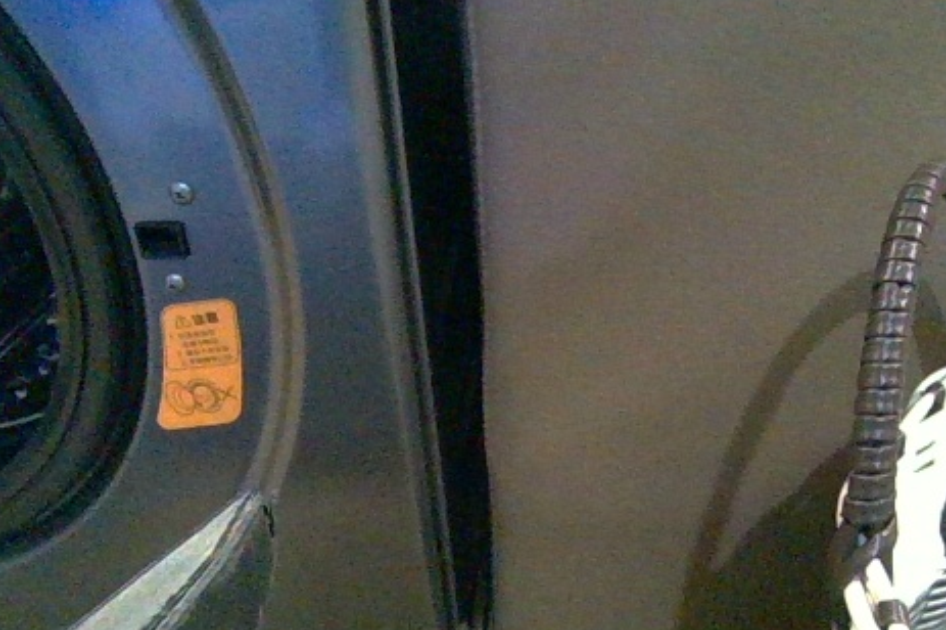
Q: If this photo were rotated a quarter turn anticlockwise, which part would the dark handle near (877, 440) end up in, bottom or top?
A: Top.
Q: Splitting the photo down the middle, which half would be wrong to throw away if the dark handle near (877, 440) is needed, right or left?
A: Right.
